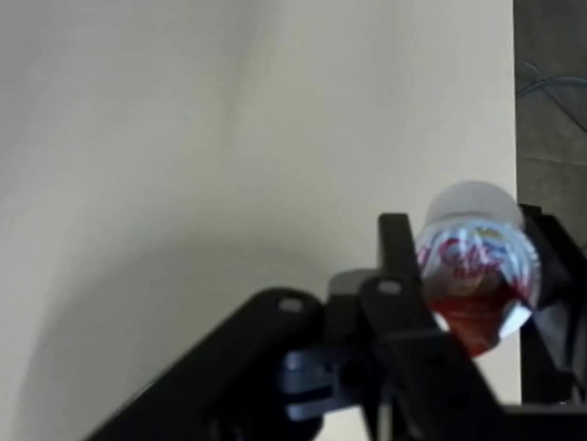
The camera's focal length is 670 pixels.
1. What's the camera depth reading for the surface at (14, 148) in m? Use a full sentence.
The distance between the lens and the surface at (14, 148) is 0.313 meters.
2. Which has more distance from the camera: the small white cup seen at (480, 267) or the surface at (142, 19)? Use a full sentence.
Given the surface at (142, 19) and the small white cup seen at (480, 267), the farther one from the lens is the surface at (142, 19).
3. Tell me the distance between the camera and the surface at (333, 89). Give it in m. Use a full sentence.
From where the picture was taken, the surface at (333, 89) is about 0.339 meters away.
